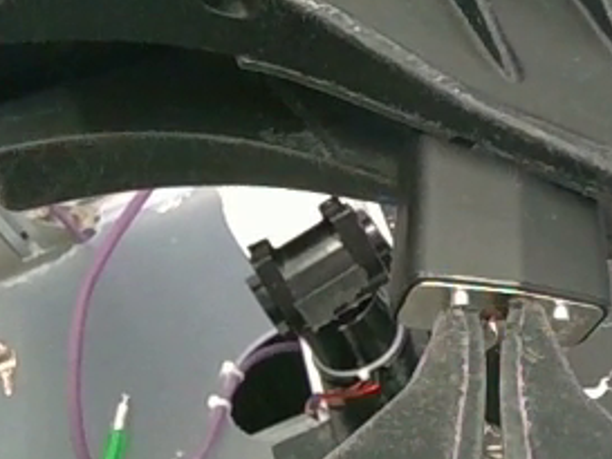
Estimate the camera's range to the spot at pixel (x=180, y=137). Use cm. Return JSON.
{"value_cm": 17.9}
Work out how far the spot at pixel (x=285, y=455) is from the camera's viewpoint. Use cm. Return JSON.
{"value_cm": 65.8}
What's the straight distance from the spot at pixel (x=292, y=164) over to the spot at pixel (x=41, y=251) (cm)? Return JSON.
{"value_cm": 77.7}
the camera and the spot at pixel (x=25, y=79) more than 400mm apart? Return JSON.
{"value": false}
